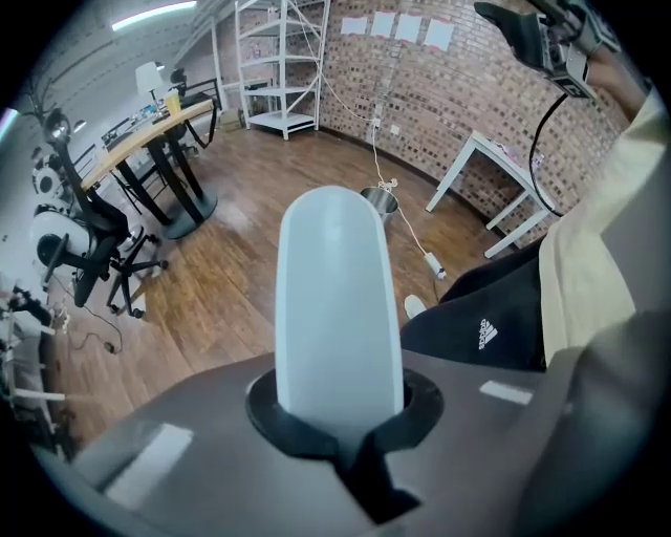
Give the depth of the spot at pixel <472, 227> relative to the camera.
About 1333 mm from the camera.
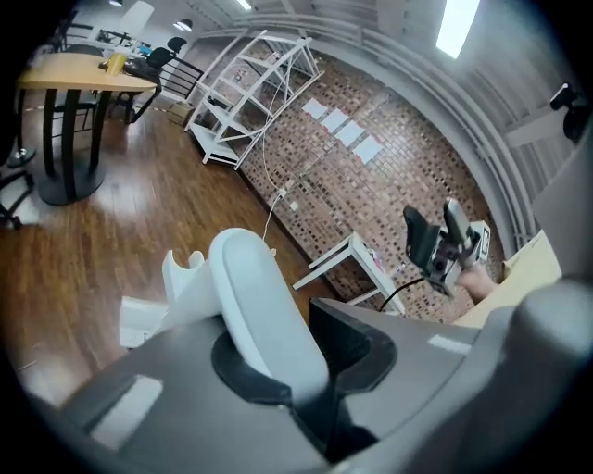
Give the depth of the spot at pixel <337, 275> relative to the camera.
About 1727 mm from the camera.
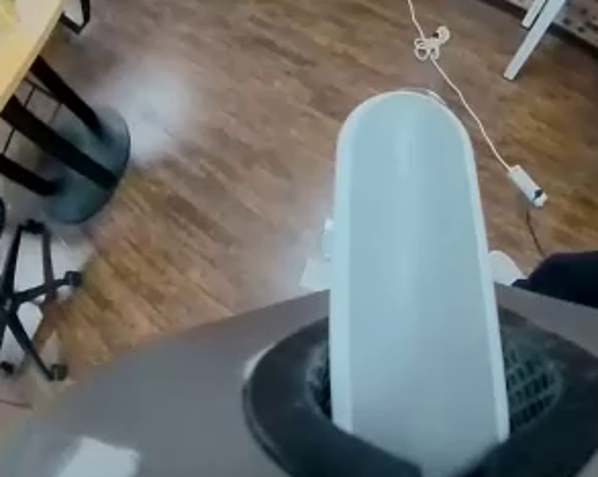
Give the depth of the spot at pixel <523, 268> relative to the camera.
About 1008 mm from the camera.
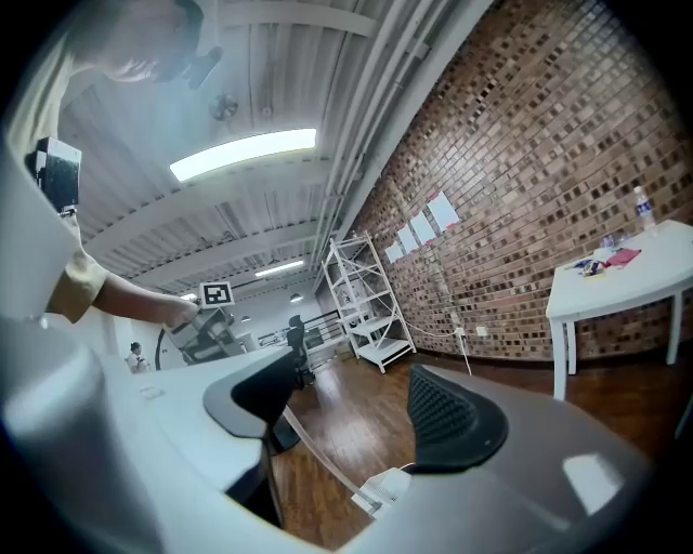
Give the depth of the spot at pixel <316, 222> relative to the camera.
About 3447 mm from the camera.
